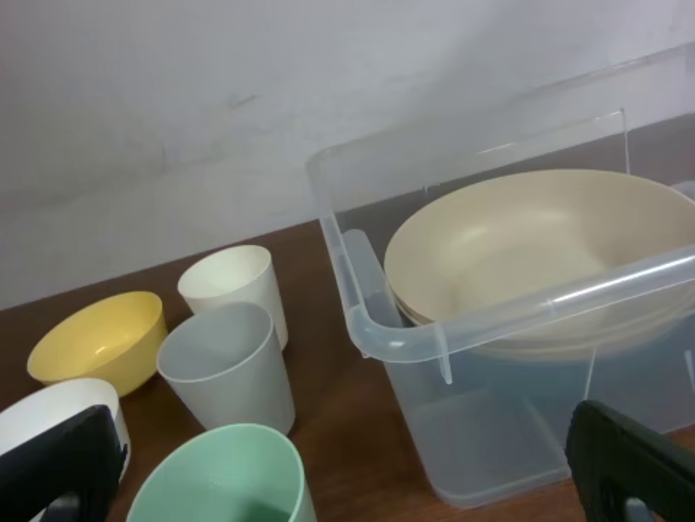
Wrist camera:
(1) In the approach direction, what's the distance between the fingertips and the teal cup in centimeters? Tell me briefly.
Solution: 9.1cm more.
(2) Going 20cm along the direction the fingers point: short of the beige bowl at (529, 231) still? Return a boolean.
Solution: True
(3) Do the fingers need to come up or go down in the wrist cam's view to aim at the teal cup? Tell me briefly.
Solution: Down, toward the teal cup.
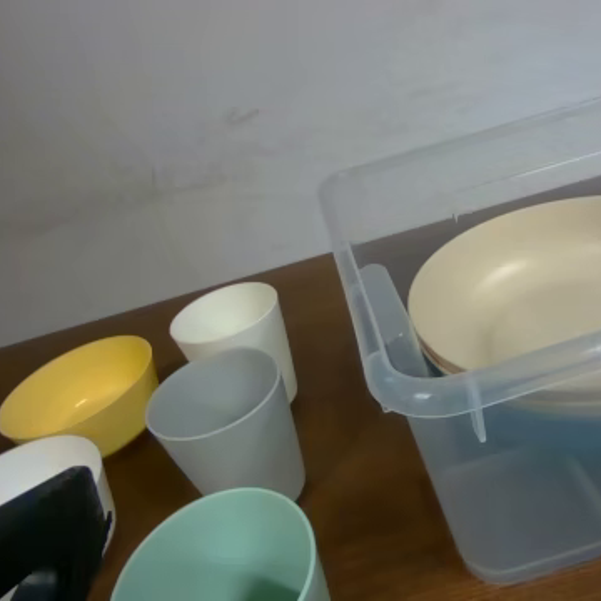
(4) In the approach direction, what's the distance between the fingertips and the beige bowl at (575, 266) in centimeters? Tell me briefly.
Solution: 29.6cm more.
(5) Do the fingers need to come up or go down in the wrist cam's view to aim at the teal cup? Tell me briefly.
Solution: Down, toward the teal cup.
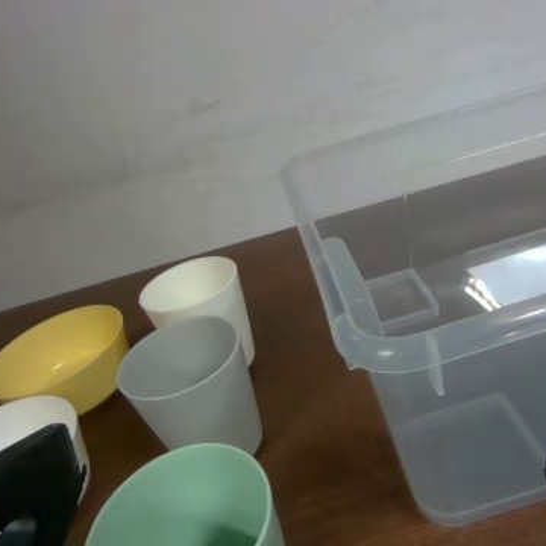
(6) In the approach direction, what's the distance between the fingertips and the teal cup in centimeters? Tell me briefly.
Solution: 9.1cm more.
(7) Do the fingers need to come up or go down in the wrist cam's view to aim at the teal cup? Tell me briefly.
Solution: Down, toward the teal cup.
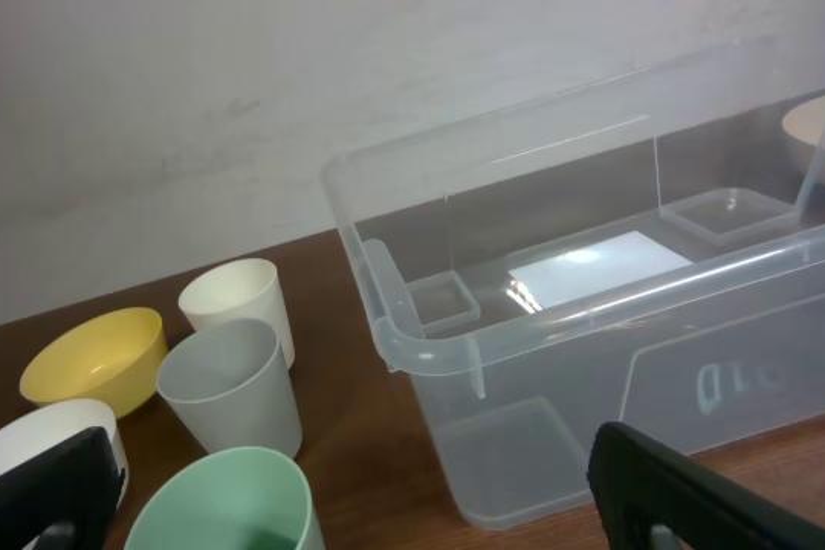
(8) In the approach direction, what's the distance between the fingertips and the teal cup in centimeters? Tell me briefly.
Solution: 9.1cm more.
(9) Do the fingers need to come up or go down in the wrist cam's view to aim at the teal cup? Tell me briefly.
Solution: Down, toward the teal cup.
